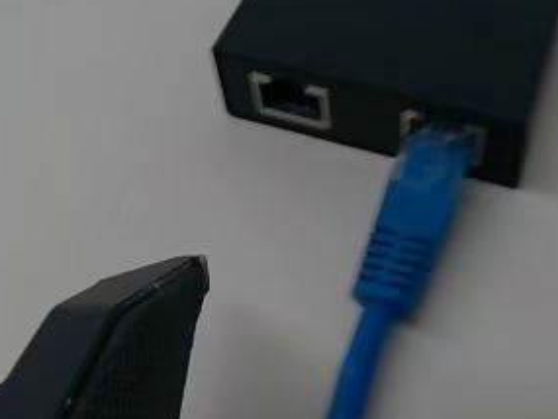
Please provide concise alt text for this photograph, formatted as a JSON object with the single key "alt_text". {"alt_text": "A blue network cable at a port of a black box on a pale surface, with a dark gripper finger at the lower left."}
i need the depth for the spot at column 173, row 296 3.5 inches
Quick check: how far is the small black box seen at column 404, row 36 from the spot at column 327, row 355? 2.1 inches
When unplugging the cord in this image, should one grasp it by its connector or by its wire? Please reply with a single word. Connector
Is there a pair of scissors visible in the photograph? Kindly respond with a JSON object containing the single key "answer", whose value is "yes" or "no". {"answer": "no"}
